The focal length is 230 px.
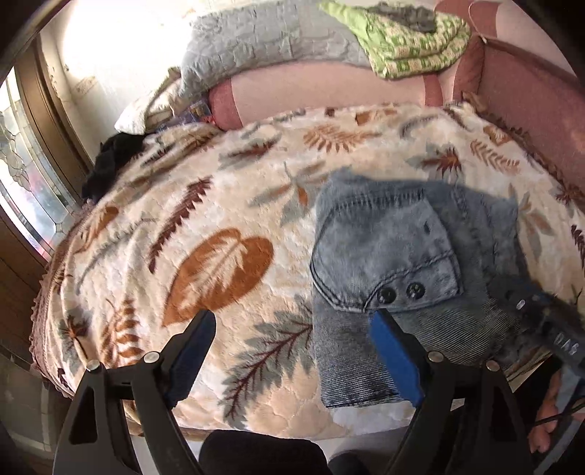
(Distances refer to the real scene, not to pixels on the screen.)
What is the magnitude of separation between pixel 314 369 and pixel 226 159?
42.6 centimetres

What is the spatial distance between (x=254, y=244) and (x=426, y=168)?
11.74 inches

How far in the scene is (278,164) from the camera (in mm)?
373

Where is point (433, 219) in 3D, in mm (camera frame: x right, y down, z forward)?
(119, -26, 160)

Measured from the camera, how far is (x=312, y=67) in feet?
1.62

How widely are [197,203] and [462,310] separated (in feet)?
1.24

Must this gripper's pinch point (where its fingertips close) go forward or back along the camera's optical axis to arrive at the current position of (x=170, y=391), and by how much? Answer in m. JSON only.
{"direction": "back", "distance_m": 0.075}

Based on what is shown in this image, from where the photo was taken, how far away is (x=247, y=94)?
54.5 centimetres

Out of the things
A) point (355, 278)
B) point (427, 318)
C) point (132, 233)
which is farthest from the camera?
point (132, 233)

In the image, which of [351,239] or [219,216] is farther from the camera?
[219,216]

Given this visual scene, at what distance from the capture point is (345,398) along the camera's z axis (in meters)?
0.12

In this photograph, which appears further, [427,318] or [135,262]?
[135,262]

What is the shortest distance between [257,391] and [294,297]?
9.4cm

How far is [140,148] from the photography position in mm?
609

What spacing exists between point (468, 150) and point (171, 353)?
538 millimetres

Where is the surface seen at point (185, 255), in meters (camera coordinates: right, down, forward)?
(-0.139, 0.006, 0.271)

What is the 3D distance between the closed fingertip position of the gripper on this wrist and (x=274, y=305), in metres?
0.08

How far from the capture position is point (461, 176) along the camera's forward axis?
277 mm

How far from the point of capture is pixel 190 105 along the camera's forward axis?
1.836 ft

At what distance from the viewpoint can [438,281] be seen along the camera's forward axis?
0.443 feet

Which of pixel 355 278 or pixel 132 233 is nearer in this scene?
pixel 355 278

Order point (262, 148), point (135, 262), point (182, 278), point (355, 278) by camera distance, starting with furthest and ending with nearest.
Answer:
point (262, 148), point (135, 262), point (182, 278), point (355, 278)

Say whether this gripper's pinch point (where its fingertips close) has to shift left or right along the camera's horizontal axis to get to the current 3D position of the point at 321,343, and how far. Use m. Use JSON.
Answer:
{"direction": "right", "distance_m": 0.023}

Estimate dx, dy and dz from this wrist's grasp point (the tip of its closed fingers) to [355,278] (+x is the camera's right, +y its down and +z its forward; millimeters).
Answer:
(51, -13, 42)

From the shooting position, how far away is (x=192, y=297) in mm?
223

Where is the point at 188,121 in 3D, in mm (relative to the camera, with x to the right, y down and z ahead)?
(-334, -421, 585)

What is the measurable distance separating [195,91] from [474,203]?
0.76 m
